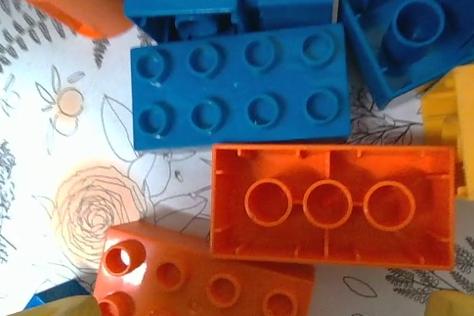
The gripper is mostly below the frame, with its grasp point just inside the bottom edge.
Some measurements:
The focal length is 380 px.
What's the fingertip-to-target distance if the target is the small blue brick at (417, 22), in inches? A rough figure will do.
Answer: around 3 inches
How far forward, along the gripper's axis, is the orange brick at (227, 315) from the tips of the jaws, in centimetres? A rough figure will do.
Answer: around 1 centimetre
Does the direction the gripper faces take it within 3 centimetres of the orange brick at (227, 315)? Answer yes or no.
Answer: yes
